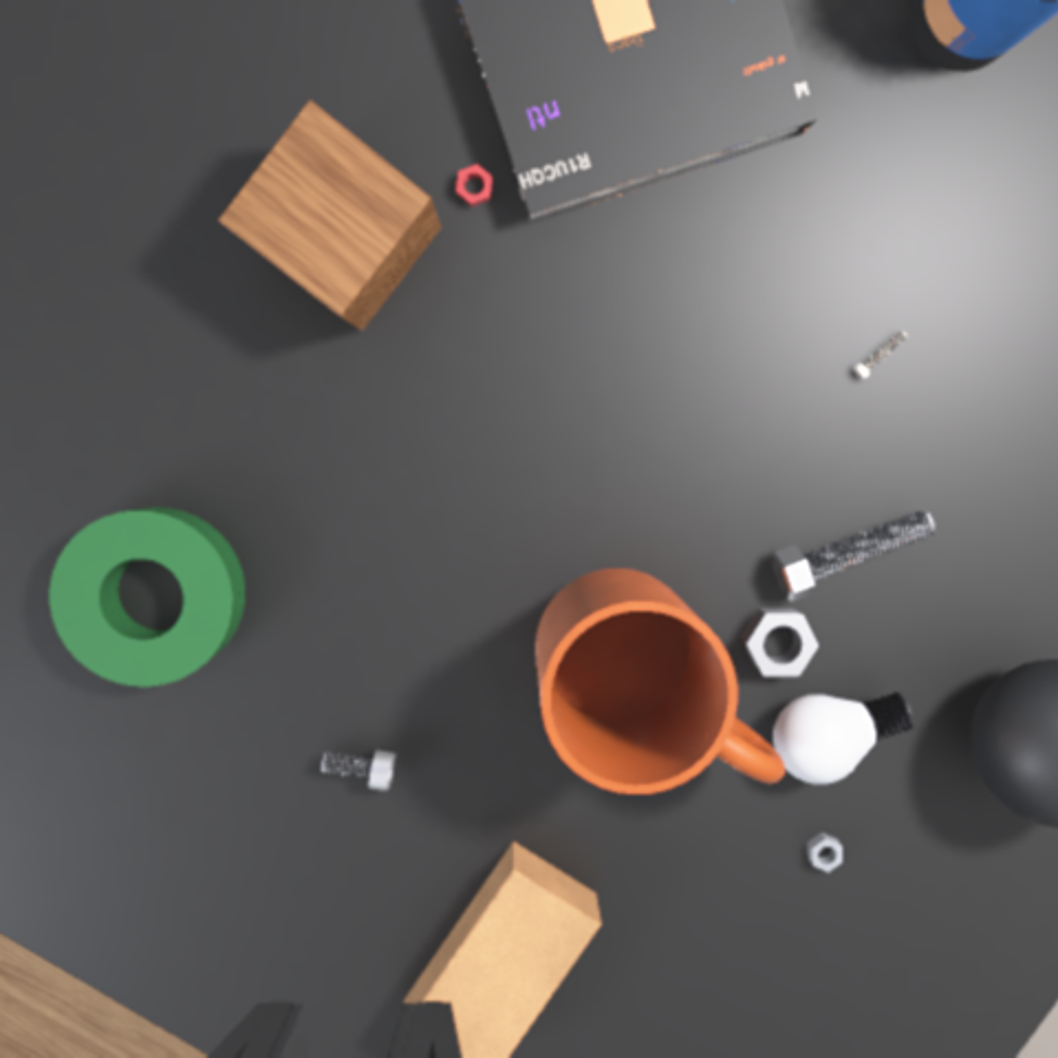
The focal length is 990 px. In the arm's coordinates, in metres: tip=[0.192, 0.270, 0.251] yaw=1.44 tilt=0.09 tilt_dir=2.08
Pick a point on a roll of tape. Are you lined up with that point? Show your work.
Roll of tape: pixel (104, 616)
Spot straight below the gripper: (463, 623)
Gap right in the picture ≈ -0.137 m
Gap up in the picture ≈ 0.010 m
Picture right, in the arm's axes = (cos(yaw), sin(yaw)) = (cos(1.44), sin(1.44)) = (0.130, 0.991)
Picture up, in the arm's axes = (-sin(yaw), cos(yaw)) = (-0.991, 0.130)
Move = gap right * picture right + gap up * picture up = -0.137 * (0.130, 0.991) + 0.010 * (-0.991, 0.130) = (-0.028, -0.134) m
Target = tip + move = (0.192, 0.270) + (-0.028, -0.134) = (0.164, 0.136) m
Length of the move = sqrt((-0.028)^2 + (-0.134)^2) = 0.137 m
Lined up (within 0.02 m)? 0.137 >= 0.02, so no
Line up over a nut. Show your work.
Nut: pixel (792, 655)
Spot straight below the gripper: (463, 623)
Gap right in the picture ≈ 0.136 m
Gap up in the picture ≈ -0.014 m
Picture right, in the arm's axes = (cos(yaw), sin(yaw)) = (cos(1.44), sin(1.44)) = (0.130, 0.991)
Picture up, in the arm's axes = (-sin(yaw), cos(yaw)) = (-0.991, 0.130)
Move = gap right * picture right + gap up * picture up = 0.136 * (0.130, 0.991) + (-0.014) * (-0.991, 0.130) = (0.032, 0.133) m
Target = tip + move = (0.192, 0.270) + (0.032, 0.133) = (0.224, 0.403) m
Length of the move = sqrt(0.032^2 + 0.133^2) = 0.137 m
Lined up already (within 0.02 m)? 0.137 >= 0.02, so no
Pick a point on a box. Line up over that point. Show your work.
Box: pixel (510, 953)
Spot straight below the gripper: (463, 623)
Gap right in the picture ≈ 0.017 m
Gap up in the picture ≈ -0.128 m
Picture right, in the arm's axes = (cos(yaw), sin(yaw)) = (cos(1.44), sin(1.44)) = (0.130, 0.991)
Picture up, in the arm's axes = (-sin(yaw), cos(yaw)) = (-0.991, 0.130)
Move = gap right * picture right + gap up * picture up = 0.017 * (0.130, 0.991) + (-0.128) * (-0.991, 0.130) = (0.129, 0.000) m
Target = tip + move = (0.192, 0.270) + (0.129, 0.000) = (0.321, 0.270) m
Length of the move = sqrt(0.129^2 + 0.000^2) = 0.129 m
Lined up already (within 0.02 m)? 0.129 >= 0.02, so no
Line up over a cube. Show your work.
Cube: pixel (333, 217)
Spot straight below the gripper: (463, 623)
Gap right in the picture ≈ -0.039 m
Gap up in the picture ≈ 0.153 m
Picture right, in the arm's axes = (cos(yaw), sin(yaw)) = (cos(1.44), sin(1.44)) = (0.130, 0.991)
Picture up, in the arm's axes = (-sin(yaw), cos(yaw)) = (-0.991, 0.130)
Move = gap right * picture right + gap up * picture up = -0.039 * (0.130, 0.991) + 0.153 * (-0.991, 0.130) = (-0.157, -0.019) m
Target = tip + move = (0.192, 0.270) + (-0.157, -0.019) = (0.035, 0.251) m
Length of the move = sqrt((-0.157)^2 + (-0.019)^2) = 0.158 m
Lined up already (within 0.02 m)? 0.158 >= 0.02, so no
